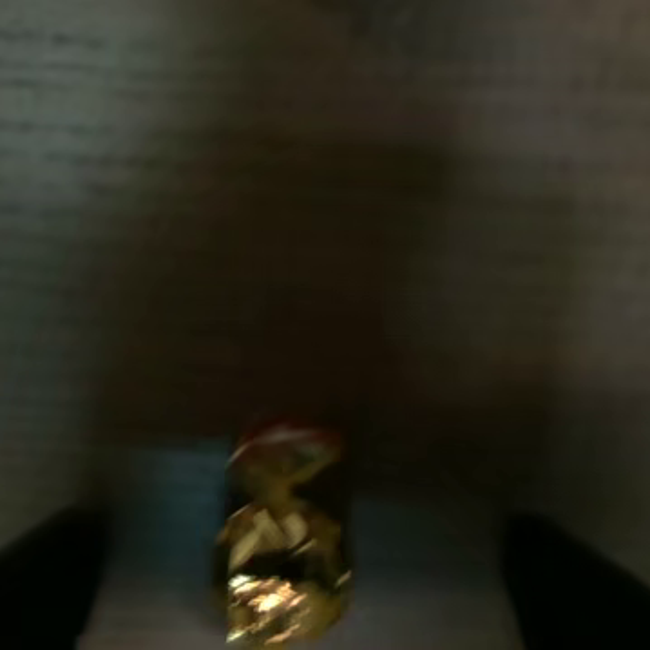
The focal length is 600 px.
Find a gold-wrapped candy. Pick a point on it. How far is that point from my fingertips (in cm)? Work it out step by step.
Where the fingertips would meet: pixel (310, 512), depth ≈ 9.9 cm
Gold-wrapped candy: pixel (285, 535), depth ≈ 8.6 cm
Forward = object depth − fingertip depth = 8.6 − 9.9 = -1.3 cm
Right of the fingertips ≈ -0.4 cm
Down from the fingertips ≈ -0.1 cm
Total distance = √(forward² + right² + down²) = √((-1.3)² + (-0.4)² + (-0.1)²) = 1.4 cm
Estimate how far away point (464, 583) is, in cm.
10.7
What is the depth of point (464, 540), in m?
0.104
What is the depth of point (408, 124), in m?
0.082
